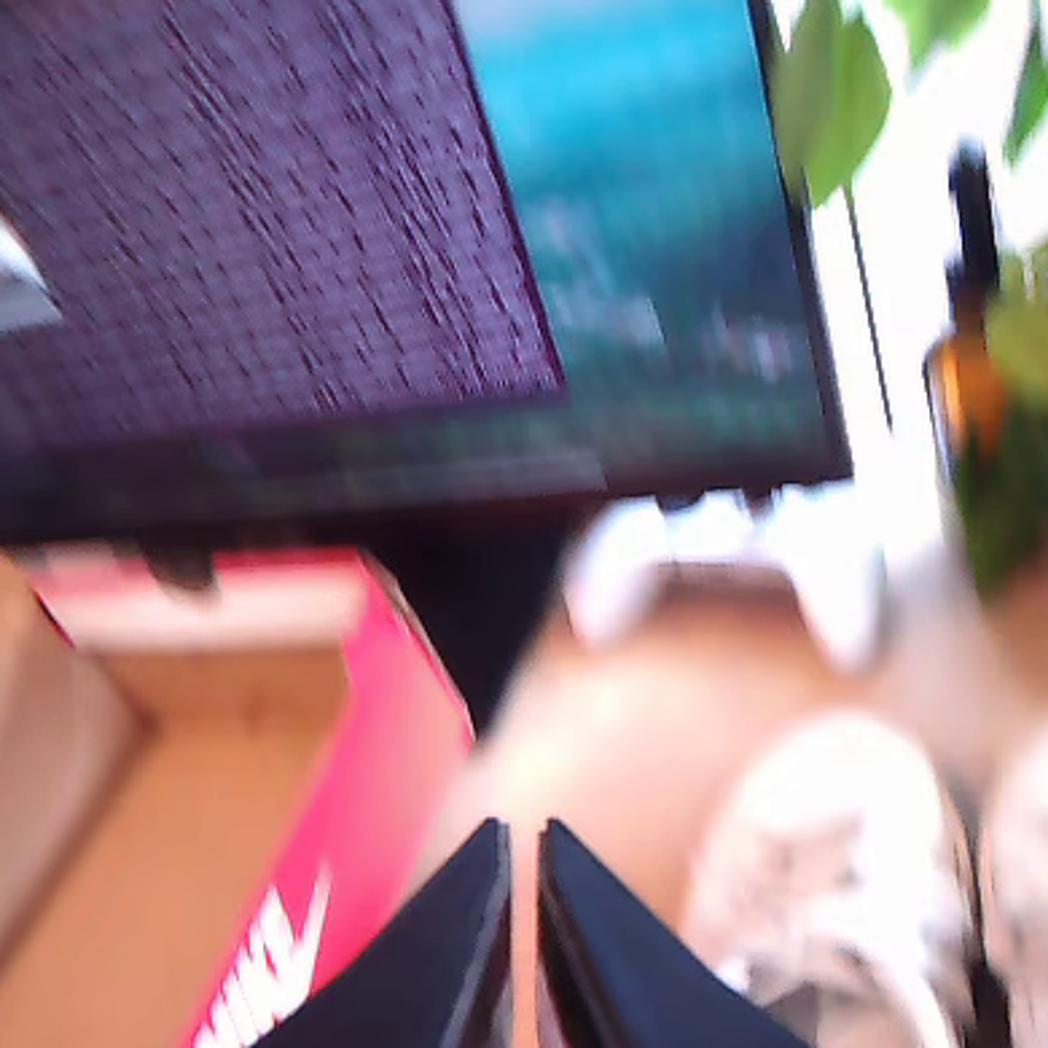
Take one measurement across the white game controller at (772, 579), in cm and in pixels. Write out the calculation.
Actual span ≈ 15.4 cm
Opposite edges: (565, 579), (885, 579)
Apparent span = 885 - 565 = 320 px
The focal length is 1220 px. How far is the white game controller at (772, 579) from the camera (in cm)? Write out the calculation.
Depth = focal length × actual span / apparent span = 1220 × 15.4 / 320 = 58.7 cm
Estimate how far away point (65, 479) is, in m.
0.614
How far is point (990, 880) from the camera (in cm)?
42.7
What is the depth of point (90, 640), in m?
0.632
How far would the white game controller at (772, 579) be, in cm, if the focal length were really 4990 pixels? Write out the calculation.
Depth = focal length × actual span / apparent span = 4990 × 15.4 / 320 = 240.1 cm
